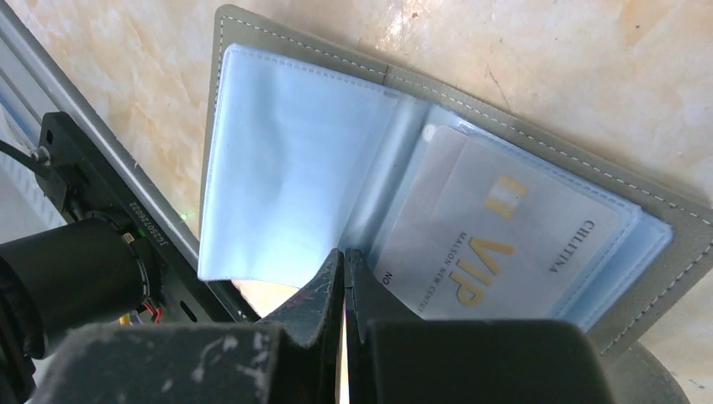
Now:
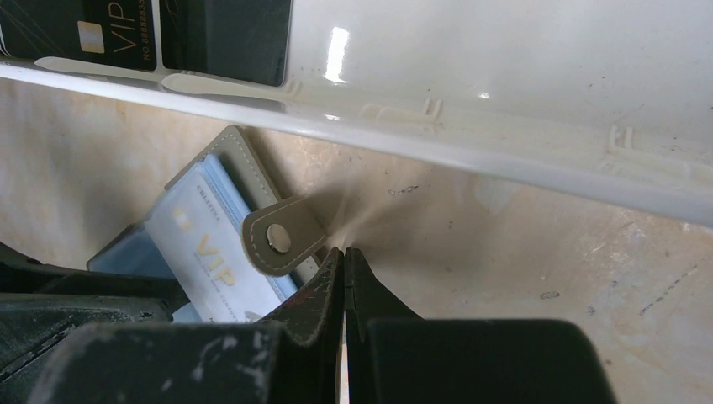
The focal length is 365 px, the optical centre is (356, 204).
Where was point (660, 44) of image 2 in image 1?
out of view
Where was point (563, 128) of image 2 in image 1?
out of view
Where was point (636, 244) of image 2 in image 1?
out of view
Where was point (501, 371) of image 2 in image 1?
on the gripper
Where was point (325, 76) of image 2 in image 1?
out of view
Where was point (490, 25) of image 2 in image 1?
out of view
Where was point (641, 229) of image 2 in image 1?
out of view
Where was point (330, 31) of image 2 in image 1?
out of view
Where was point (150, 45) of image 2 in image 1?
out of view
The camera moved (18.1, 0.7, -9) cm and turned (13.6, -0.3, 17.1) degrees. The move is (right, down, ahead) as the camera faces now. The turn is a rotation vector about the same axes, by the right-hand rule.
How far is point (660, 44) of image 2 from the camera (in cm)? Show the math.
Same point in image 1: out of view, so can't triangulate
Depth ~ 9.7 cm
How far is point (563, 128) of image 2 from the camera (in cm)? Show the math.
Same point in image 1: out of view, so can't triangulate
Depth ~ 11.1 cm
